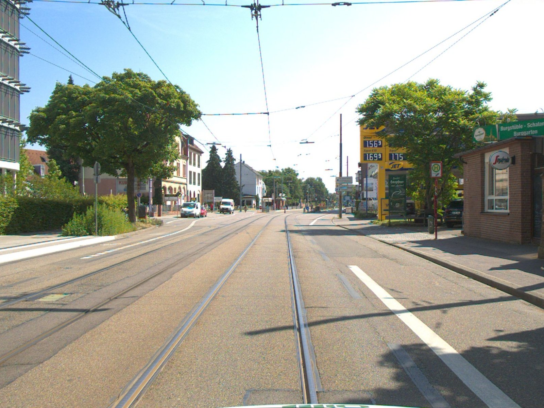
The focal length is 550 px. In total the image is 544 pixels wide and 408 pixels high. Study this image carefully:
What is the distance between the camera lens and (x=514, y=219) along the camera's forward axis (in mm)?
18479

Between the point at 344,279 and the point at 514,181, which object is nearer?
the point at 344,279

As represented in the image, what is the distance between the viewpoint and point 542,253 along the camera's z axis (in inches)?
541

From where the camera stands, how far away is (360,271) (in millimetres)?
12825

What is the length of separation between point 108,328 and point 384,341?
345 cm

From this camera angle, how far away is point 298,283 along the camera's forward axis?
436 inches

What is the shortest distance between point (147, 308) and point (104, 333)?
5.60ft

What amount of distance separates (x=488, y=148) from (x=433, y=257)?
21.3 feet

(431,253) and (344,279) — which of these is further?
(431,253)

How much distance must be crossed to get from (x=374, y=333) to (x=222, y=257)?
1051cm

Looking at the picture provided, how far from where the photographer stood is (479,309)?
825 cm

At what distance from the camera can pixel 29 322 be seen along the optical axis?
7.65m

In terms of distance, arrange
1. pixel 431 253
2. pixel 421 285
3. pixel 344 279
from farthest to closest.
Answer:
pixel 431 253 > pixel 344 279 > pixel 421 285

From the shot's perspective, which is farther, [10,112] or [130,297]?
[10,112]

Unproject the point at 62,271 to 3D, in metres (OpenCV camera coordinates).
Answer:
(-5.25, 1.62, 14.03)

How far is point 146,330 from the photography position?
688 centimetres

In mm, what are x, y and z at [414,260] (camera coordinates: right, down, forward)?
(4066, 1543, 15471)

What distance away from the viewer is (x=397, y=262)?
15.0m

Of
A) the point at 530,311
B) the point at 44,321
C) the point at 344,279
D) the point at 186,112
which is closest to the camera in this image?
the point at 44,321

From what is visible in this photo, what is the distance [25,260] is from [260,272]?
9.18 m

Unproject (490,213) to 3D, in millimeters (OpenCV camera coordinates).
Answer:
(8399, 354, 20721)

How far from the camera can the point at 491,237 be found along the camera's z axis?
20.6 metres

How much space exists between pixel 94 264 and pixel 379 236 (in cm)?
1550
